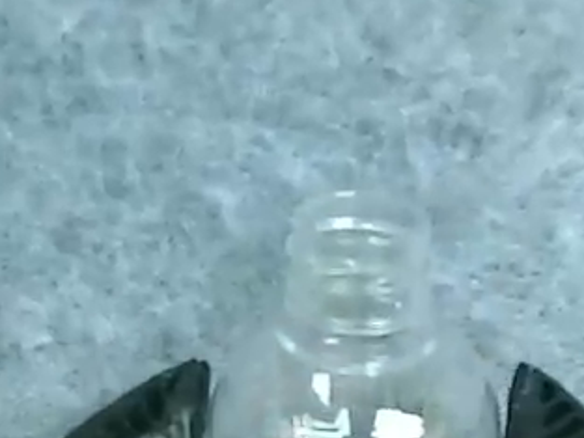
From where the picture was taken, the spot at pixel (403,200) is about 0.128 m away.
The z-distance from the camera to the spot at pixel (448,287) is 0.131 m.
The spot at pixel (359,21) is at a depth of 0.118 m.
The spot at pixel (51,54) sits 0.121 m from the camera.
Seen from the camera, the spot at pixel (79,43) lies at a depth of 0.120 m.
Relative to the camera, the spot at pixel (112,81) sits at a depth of 0.122 m.
